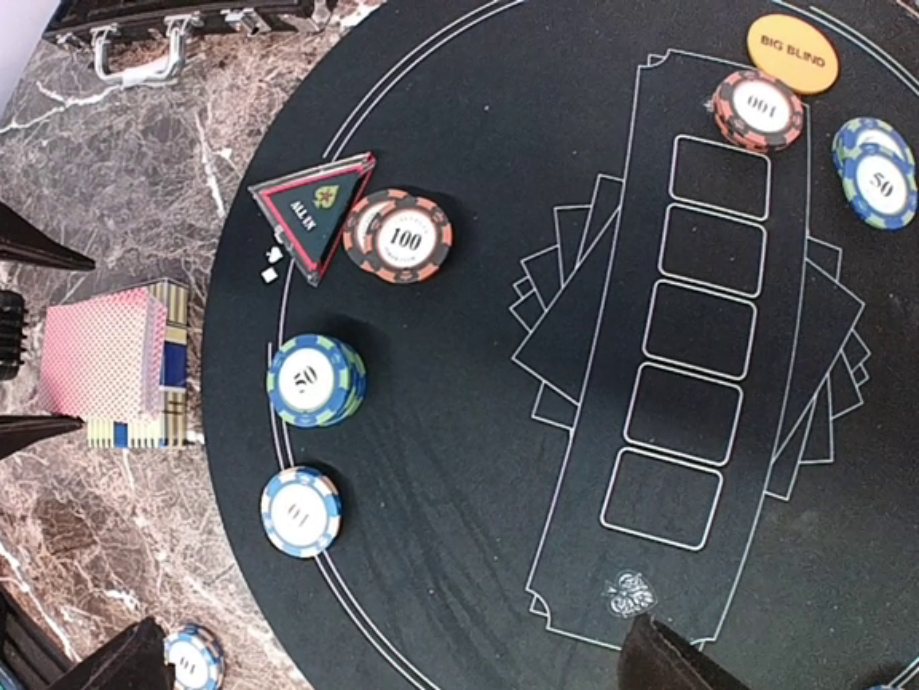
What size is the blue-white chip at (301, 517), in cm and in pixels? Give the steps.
True size ≈ 4.2 cm
Endpoints: (301, 467), (301, 558)
Size in the image = 558 − 467 = 91 px
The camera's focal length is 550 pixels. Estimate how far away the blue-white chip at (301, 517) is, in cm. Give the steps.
Distance = focal length × true size ÷ size in the image = 550 × 4.2 ÷ 91 = 25.4 cm
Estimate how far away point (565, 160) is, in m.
0.22
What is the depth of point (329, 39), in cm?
27.5
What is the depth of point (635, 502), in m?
0.20
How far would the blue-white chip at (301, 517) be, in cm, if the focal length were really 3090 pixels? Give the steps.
Distance = focal length × true size ÷ size in the image = 3090 × 4.2 ÷ 91 = 142.6 cm
